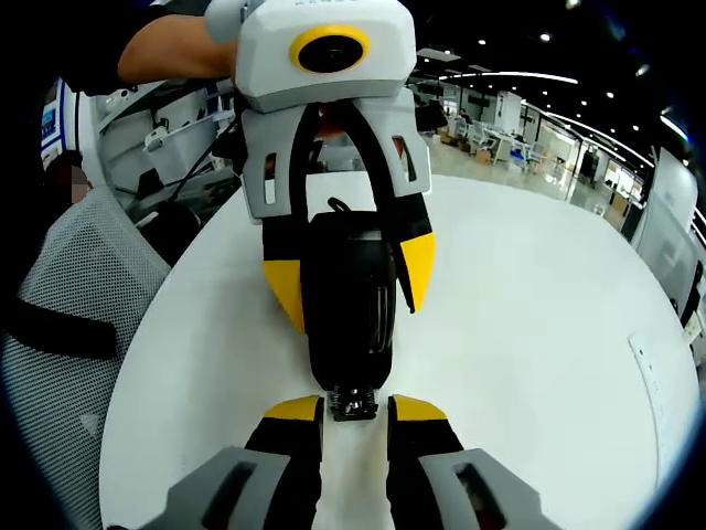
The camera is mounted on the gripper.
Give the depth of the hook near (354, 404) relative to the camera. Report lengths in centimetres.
About 11 cm from the camera.

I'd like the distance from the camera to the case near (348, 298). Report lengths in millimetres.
It's about 104 mm away.

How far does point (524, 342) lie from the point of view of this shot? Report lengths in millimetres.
The camera is 153 mm from point (524, 342).

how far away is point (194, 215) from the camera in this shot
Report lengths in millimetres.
I'd estimate 740 mm.

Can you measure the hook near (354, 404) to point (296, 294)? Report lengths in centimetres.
Looks like 7 cm.

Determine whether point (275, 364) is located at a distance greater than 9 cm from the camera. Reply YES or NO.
YES

